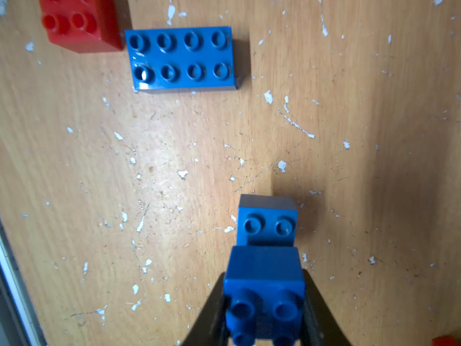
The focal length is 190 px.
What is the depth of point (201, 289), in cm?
17.8
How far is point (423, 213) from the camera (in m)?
0.166
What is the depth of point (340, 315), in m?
0.188
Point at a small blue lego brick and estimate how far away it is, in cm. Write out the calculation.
Position in the image: (268, 215)
Edge pixels: (237, 219), (296, 222)
Apparent span = sqrt((296 - 237)^2 + (222 - 219)^2) = 59 px
Real span: about 3.0 cm
Distance = focal length * real span / apparent span = 190 * 3.0 / 59 = 9.7 cm
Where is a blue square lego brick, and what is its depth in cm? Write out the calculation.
Position in the image: (183, 58)
Edge pixels: (129, 61), (233, 57)
Apparent span = sqrt((233 - 129)^2 + (61 - 57)^2) = 104 px
Real span: about 6.3 cm
Distance = focal length * real span / apparent span = 190 * 6.3 / 104 = 11.5 cm
